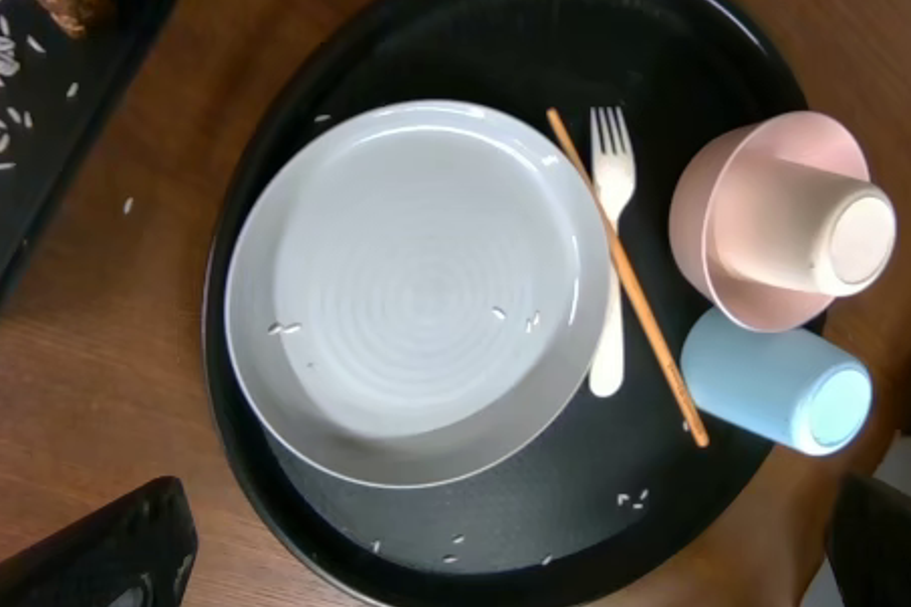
Q1. Along the direction of approach, how far does the black tray at (x=565, y=25) lie ahead of the tips, in millimeters? A rough figure will do.
A1. 274

Q2. distance left right from fingers to the plate at (x=418, y=273), in millimeters? A rough figure will do.
A2. left by 49

Q3. is it lined up with the black tray at (x=565, y=25) within 20 millimetres or not
A3. No.

Q4. How far is the plate at (x=418, y=273) in front of your fingers, counting only the direction they point, in millimeters? A rough figure will do.
A4. 218

